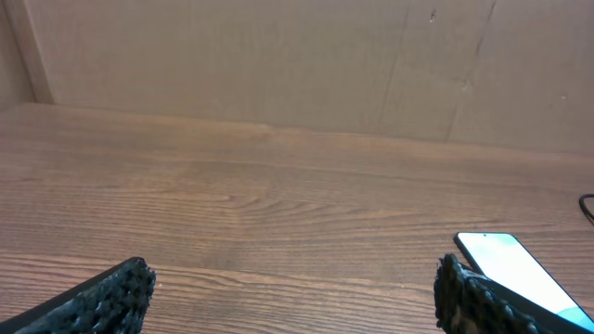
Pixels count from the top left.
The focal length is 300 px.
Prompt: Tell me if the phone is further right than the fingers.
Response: yes

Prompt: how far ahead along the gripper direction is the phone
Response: 18.8 cm

